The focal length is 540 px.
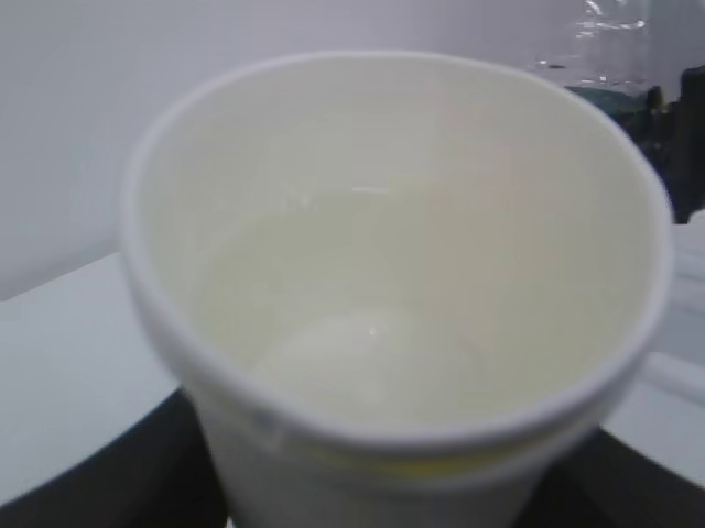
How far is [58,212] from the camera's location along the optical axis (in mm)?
364

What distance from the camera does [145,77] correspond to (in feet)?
1.224

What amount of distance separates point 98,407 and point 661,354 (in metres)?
0.282

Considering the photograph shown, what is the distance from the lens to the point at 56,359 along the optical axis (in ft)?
0.929

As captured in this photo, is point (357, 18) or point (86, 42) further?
point (357, 18)

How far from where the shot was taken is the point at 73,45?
13.02 inches

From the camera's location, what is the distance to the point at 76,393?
0.262 m

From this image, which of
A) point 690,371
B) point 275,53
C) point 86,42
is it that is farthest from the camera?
point 275,53

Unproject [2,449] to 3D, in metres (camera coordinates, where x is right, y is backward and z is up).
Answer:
(-0.150, -0.234, -0.087)

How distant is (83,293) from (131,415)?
4.63 inches

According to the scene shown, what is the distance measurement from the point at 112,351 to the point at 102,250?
5.26 inches

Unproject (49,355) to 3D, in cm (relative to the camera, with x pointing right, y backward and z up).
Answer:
(-15.9, -28.6, -5.7)

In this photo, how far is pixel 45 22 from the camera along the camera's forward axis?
31.4cm

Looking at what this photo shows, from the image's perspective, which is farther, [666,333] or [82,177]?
[82,177]

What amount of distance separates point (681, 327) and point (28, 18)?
40.5 centimetres

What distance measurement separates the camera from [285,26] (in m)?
0.442

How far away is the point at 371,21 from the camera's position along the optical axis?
51.4 cm

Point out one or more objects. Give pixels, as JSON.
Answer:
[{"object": "little water", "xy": [364, 363]}]
